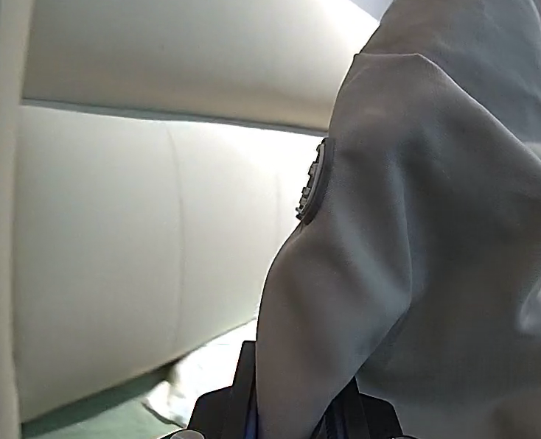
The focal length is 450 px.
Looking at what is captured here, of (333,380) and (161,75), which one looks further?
(161,75)

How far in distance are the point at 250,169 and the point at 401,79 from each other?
56.7 cm

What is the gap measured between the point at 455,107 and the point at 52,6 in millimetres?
394

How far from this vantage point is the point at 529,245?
108 millimetres

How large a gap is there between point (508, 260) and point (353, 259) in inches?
1.94

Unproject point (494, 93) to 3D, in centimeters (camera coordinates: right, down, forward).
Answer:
(6.2, -3.6, 11.3)

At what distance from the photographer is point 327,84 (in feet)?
2.58

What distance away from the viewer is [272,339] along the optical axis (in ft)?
0.32

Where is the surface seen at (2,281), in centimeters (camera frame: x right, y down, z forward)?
(-22.7, 4.9, 33.4)

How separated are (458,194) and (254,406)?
0.07m

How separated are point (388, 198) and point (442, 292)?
3.6cm

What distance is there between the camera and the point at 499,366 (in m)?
0.12

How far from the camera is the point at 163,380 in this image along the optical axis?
65.5 cm

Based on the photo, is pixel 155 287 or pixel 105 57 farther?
pixel 155 287

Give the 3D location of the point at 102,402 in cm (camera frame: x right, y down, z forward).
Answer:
(-23.9, 25.4, 57.0)

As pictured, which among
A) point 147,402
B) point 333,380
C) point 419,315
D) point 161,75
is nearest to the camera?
point 333,380

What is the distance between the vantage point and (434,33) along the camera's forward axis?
4.27 inches

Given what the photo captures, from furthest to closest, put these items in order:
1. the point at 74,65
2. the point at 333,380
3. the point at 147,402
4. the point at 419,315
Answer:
the point at 147,402 > the point at 74,65 > the point at 419,315 > the point at 333,380

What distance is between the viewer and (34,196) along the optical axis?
393 mm

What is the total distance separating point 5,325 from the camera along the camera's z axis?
345 mm

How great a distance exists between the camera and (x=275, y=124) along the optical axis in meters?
0.75

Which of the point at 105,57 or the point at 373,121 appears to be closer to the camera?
the point at 373,121

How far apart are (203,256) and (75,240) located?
204 millimetres
